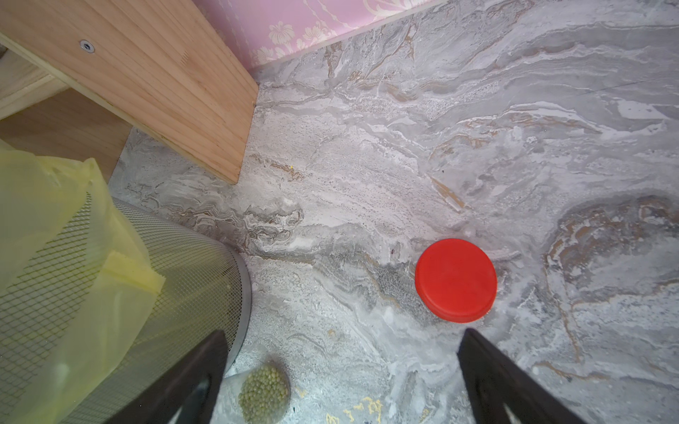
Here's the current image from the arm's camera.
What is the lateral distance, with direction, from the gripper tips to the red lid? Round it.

My estimate is 10cm to the right.

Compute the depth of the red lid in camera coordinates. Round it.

21cm or so.

